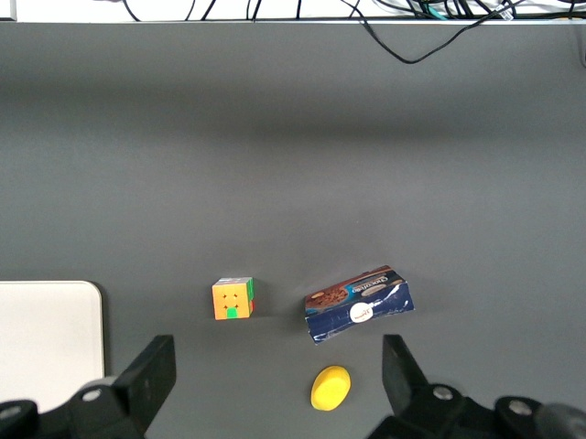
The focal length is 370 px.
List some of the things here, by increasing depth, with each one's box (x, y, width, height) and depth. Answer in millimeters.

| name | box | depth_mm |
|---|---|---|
| blue cookie box | [305, 282, 110, 63] | 536 |
| rubik's cube | [212, 277, 42, 43] | 576 |
| yellow lemon | [311, 366, 40, 45] | 618 |

